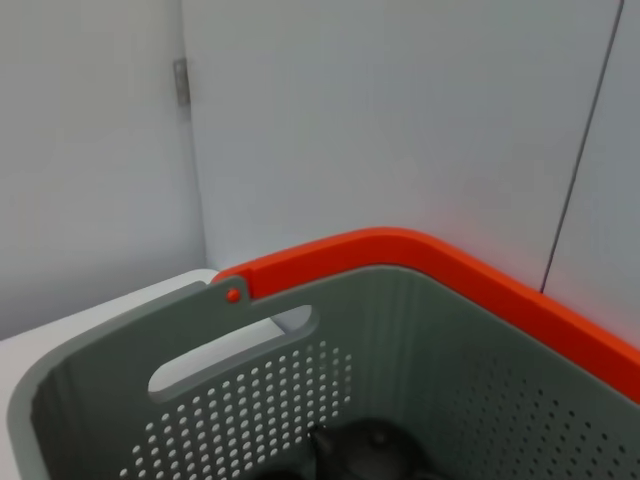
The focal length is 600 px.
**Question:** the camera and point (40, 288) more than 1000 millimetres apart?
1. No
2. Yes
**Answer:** 1. No

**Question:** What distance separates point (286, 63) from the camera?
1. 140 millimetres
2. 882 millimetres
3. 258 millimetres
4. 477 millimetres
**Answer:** 4. 477 millimetres

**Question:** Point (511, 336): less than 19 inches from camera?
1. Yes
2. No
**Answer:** 1. Yes

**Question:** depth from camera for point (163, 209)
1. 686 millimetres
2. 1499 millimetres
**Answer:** 1. 686 millimetres

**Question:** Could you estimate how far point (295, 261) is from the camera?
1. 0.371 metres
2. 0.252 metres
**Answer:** 1. 0.371 metres

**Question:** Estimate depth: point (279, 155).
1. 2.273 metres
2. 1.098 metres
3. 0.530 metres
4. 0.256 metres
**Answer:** 3. 0.530 metres

